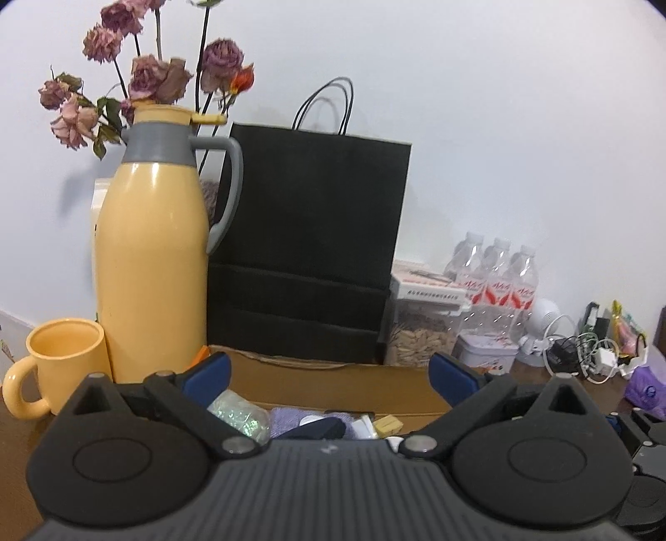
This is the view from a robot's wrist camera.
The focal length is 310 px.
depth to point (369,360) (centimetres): 44.7
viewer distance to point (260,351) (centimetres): 44.4
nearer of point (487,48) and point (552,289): point (487,48)
